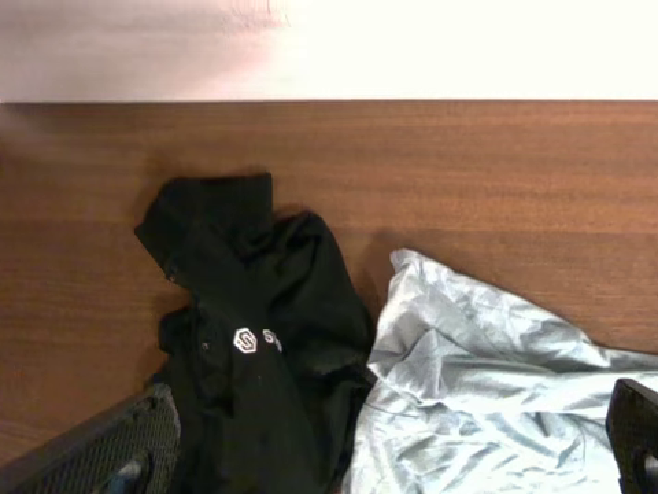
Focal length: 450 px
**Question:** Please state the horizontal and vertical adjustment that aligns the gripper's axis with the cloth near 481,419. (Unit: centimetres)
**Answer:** To line the gripper up with the cloth near 481,419 in its own frame, it should move 7.5 centimetres right and 23.4 centimetres down.

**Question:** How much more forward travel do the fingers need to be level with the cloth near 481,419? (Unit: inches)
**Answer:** The approach depth from the fingertips to the cloth near 481,419 is about 8.4 inches.

